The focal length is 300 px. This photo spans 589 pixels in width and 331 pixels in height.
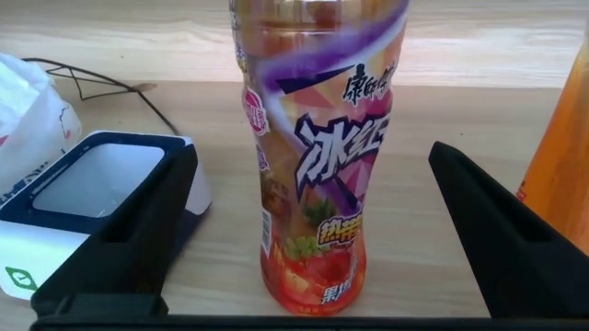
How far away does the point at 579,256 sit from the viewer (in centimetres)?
7.1

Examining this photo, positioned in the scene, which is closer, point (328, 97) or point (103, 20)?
point (328, 97)

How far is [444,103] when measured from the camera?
42.0cm

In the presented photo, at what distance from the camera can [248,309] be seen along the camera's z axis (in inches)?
7.51

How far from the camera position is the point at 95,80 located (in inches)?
21.07

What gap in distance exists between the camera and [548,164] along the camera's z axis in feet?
0.521

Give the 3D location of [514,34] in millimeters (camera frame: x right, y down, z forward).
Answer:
(310, -185, 413)

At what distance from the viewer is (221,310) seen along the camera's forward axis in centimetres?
19.1

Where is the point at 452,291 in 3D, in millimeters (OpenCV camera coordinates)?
(106, 82, 197)

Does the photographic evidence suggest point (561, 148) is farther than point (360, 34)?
Yes

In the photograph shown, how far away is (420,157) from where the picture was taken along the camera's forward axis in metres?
0.321

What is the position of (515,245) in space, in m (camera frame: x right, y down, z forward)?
(0.057, 0.020, 0.076)

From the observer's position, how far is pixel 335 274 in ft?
0.513

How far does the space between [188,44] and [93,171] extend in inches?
14.93

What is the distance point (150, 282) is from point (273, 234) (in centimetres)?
7.5

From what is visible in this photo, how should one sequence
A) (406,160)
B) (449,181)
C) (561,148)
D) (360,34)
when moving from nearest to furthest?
(360,34) < (449,181) < (561,148) < (406,160)

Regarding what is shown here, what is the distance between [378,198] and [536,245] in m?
0.200

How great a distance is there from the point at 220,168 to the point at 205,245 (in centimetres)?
10.3

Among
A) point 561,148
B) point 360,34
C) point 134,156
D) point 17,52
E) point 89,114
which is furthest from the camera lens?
point 17,52

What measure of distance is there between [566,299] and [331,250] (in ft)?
0.301

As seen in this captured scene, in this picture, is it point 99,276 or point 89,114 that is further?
point 89,114

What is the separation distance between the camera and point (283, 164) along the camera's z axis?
0.115 metres
